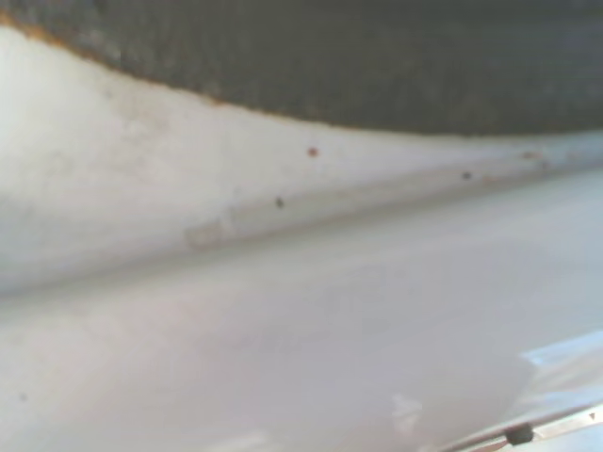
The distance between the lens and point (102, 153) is 2.8 inches.
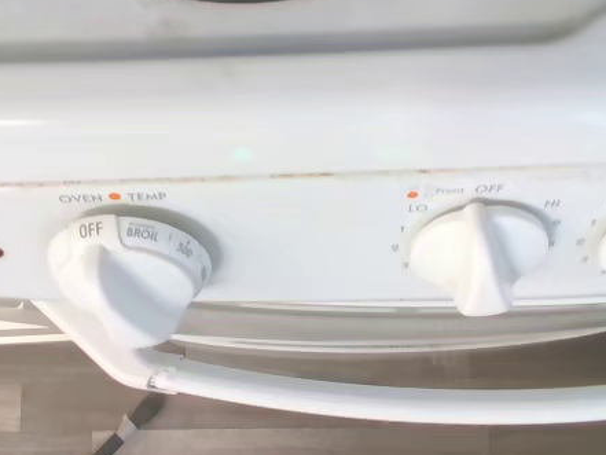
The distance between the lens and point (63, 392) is 45.9 inches.
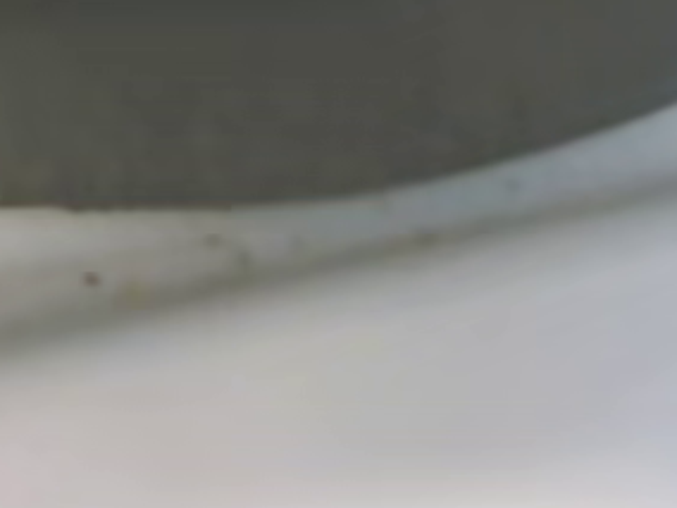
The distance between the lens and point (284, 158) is 4.0 inches.
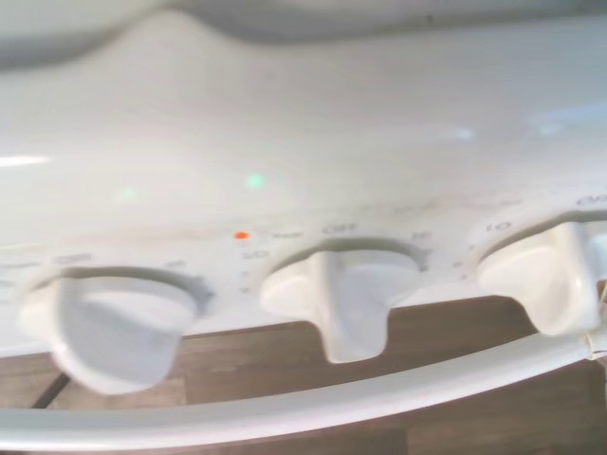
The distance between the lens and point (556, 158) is 5.3 inches.
